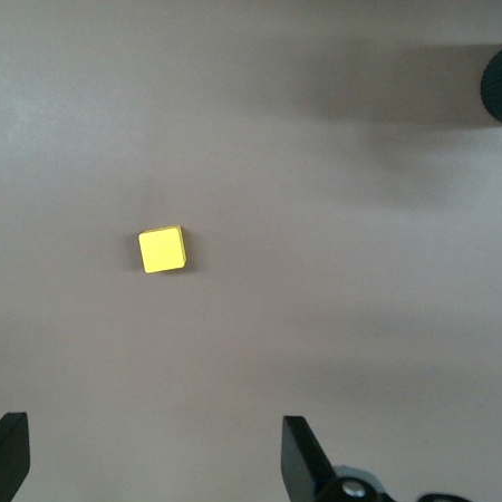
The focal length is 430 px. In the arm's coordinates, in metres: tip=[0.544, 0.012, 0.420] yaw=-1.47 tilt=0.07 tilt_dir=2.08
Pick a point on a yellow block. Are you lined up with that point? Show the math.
Yellow block: pixel (161, 244)
Spot straight below the gripper: (196, 268)
Error right in the picture: about -0.041 m
Error up in the picture: about 0.037 m
Picture right, in the arm's axes = (cos(yaw), sin(yaw)) = (cos(-1.47), sin(-1.47)) = (0.101, -0.995)
Picture up, in the arm's axes = (-sin(yaw), cos(yaw)) = (0.995, 0.101)
Move = error right * picture right + error up * picture up = -0.041 * (0.101, -0.995) + 0.037 * (0.995, 0.101) = (0.033, 0.045) m
New position = tip + move = (0.544, 0.012) + (0.033, 0.045) = (0.577, 0.057) m
Distance to move = sqrt(0.033^2 + 0.045^2) = 0.056 m
Lined up (within 0.02 m)? 0.056 >= 0.02, so no
